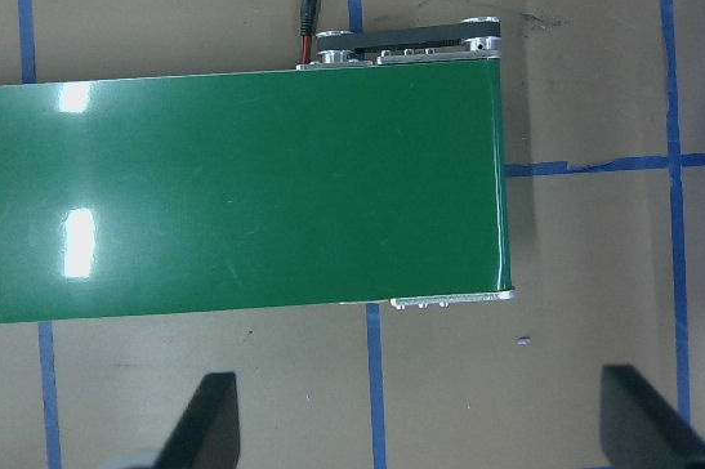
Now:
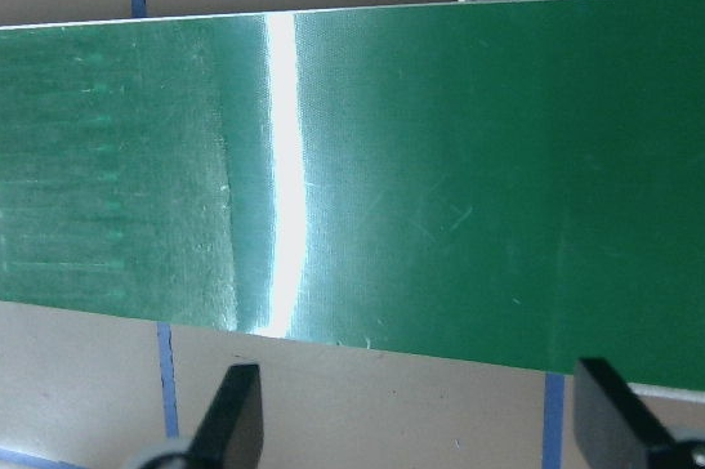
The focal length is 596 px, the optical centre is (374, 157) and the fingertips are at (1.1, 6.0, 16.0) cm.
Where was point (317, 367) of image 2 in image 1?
[191, 361]
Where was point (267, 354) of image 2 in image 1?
[147, 357]
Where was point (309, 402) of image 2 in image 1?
[186, 393]
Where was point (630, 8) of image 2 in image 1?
[395, 72]
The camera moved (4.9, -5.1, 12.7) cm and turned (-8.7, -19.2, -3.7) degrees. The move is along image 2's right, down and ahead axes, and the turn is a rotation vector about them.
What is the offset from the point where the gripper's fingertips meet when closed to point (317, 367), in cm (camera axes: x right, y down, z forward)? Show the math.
In image 1: (191, 361)
Lens distortion: small
With the camera's turn undone = (191, 361) rotated by (8.7, 19.2, 3.7) degrees = (390, 252)
Disparity in y = 252 - 367 = -115 px
Pixels from centre = 252 - 157 = 95 px
Depth = (focal length × move down - pixels from centre × move ahead) / disparity = (596 × (-5.1) - 95 × 12.7) / (-115) = (-3039.6 - 1206.5) / (-115) = -4246.1 / (-115) = 36.9 cm
Right of the camera = (x - centre x) × depth / focal length = (317 - 374) × 36.9 / 596 = -3.5 cm
Down from the camera = (y - centre y) × depth / focal length = (367 - 157) × 36.9 / 596 = 13.0 cm
Offset = (right, down, depth) - fingertips = (-3.5, 13.0, 36.9) - (1.1, 6.0, 16.0) = (-4.6, 7.0, 20.9) cm
Would closing now pinch that exact spot? no
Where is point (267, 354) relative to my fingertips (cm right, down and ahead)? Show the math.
In image 1: (147, 357)
Lens distortion: small
With the camera's turn undone = (147, 357) rotated by (8.7, 19.2, 3.7) degrees = (353, 243)
Disparity in y = 243 - 354 = -111 px
Pixels from centre = 243 - 157 = 86 px
Depth = (focal length × move down - pixels from centre × move ahead) / disparity = (596 × (-5.1) - 86 × 12.7) / (-111) = (-3039.6 - 1092.2) / (-111) = -4131.8 / (-111) = 37.2 cm
Right of the camera = (x - centre x) × depth / focal length = (267 - 374) × 37.2 / 596 = -6.7 cm
Down from the camera = (y - centre y) × depth / focal length = (354 - 157) × 37.2 / 596 = 12.3 cm
Offset = (right, down, depth) - fingertips = (-6.7, 12.3, 37.2) - (1.1, 6.0, 16.0) = (-7.8, 6.3, 21.2) cm
Would closing now pinch that exact spot? no
